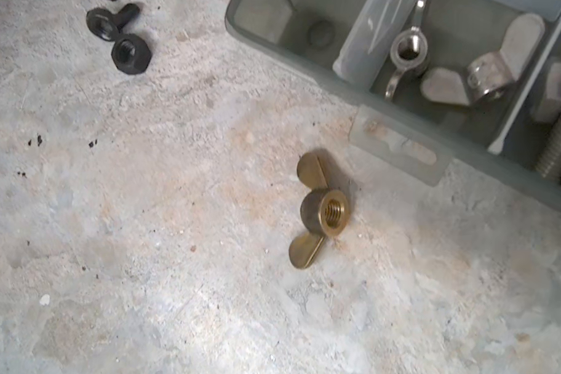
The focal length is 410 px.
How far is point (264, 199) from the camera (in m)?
0.234
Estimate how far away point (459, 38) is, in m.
0.204
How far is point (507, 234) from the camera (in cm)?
19.4
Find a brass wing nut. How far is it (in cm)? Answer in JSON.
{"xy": [324, 208], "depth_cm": 20.1}
